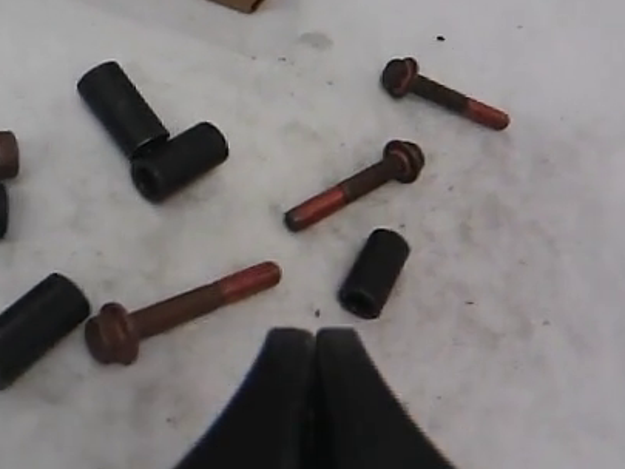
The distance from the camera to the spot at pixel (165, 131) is 27.8 cm.
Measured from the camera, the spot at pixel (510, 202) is 37.3 cm away.
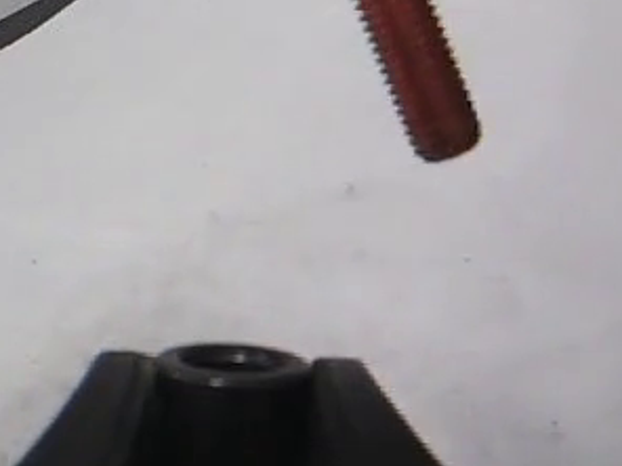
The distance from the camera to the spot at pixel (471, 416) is 36.7 cm.
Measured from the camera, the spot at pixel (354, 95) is 61.8 cm away.
